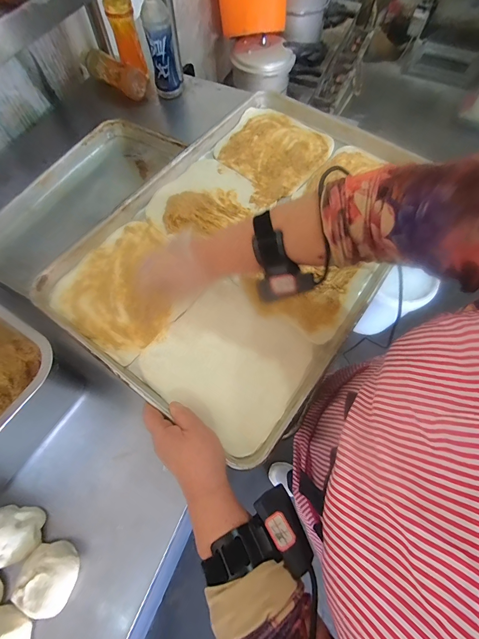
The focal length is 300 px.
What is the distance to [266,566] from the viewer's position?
0.272m

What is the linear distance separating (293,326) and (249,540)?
10.06 inches

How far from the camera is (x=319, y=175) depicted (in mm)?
547

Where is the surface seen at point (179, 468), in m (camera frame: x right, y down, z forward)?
(-0.062, 0.154, 0.310)

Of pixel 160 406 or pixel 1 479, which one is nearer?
pixel 160 406

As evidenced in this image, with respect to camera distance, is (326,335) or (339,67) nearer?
(326,335)

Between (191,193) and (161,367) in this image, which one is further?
(191,193)

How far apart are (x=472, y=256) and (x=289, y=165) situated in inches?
16.54

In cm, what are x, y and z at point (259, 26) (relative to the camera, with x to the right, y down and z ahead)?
(8.5, -126.7, 130.1)

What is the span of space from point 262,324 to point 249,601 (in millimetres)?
289

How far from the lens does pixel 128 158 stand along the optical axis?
2.006 ft

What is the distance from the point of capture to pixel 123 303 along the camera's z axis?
0.439 m

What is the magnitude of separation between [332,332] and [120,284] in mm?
322

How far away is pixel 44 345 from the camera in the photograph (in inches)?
15.78

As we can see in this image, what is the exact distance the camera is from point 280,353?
41.6cm

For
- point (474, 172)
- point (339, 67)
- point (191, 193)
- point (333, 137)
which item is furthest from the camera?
point (339, 67)

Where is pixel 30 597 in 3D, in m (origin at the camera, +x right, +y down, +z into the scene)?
(-0.266, 0.353, 0.382)

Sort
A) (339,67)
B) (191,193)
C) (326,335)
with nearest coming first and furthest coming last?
(326,335) → (191,193) → (339,67)

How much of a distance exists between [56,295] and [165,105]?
2.356 feet

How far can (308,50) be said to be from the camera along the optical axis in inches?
54.42

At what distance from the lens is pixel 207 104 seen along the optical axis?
2.825 feet

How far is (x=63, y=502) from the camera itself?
1.493 ft

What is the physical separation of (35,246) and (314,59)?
164.7 centimetres
